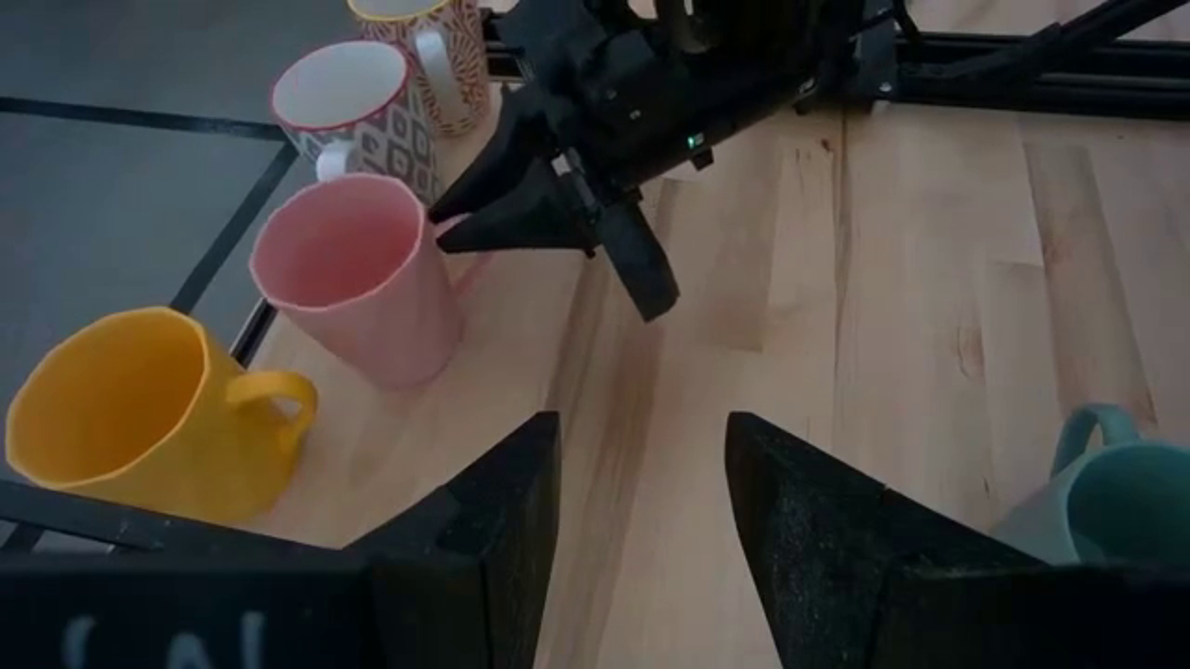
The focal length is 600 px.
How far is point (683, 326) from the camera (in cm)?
42.2
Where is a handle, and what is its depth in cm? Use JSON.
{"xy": [257, 387], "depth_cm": 27.6}
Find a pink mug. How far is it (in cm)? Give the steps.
Position in the image: (348, 270)
Edge pixels: (288, 201), (456, 344)
Span in the image = √((456 - 288)² + (344 - 201)²) = 221 px
Physical span ≈ 11.9 cm
Depth = focal length × physical span / span in the image = 600 × 11.9 / 221 = 32.3 cm
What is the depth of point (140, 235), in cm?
168.1
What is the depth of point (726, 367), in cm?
40.4
